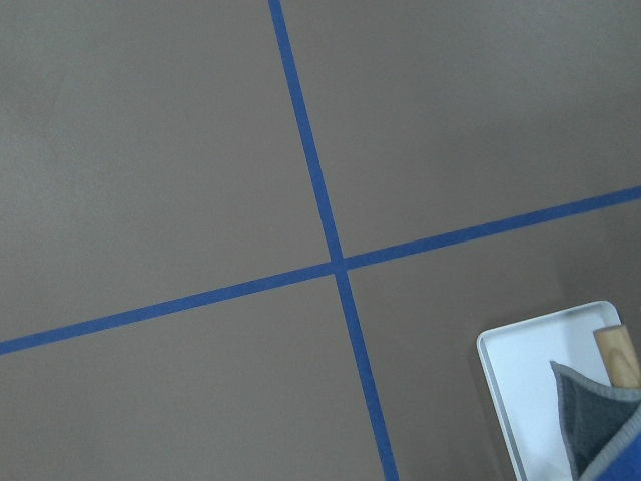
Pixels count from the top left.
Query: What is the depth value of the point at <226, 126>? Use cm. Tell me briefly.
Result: Around 39.0 cm.
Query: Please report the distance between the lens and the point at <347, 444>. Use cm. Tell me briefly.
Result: The depth is 35.0 cm.
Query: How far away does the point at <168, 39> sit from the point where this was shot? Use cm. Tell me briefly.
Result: Roughly 40.5 cm from the viewpoint.
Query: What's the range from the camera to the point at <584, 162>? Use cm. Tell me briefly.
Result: Around 37.1 cm.
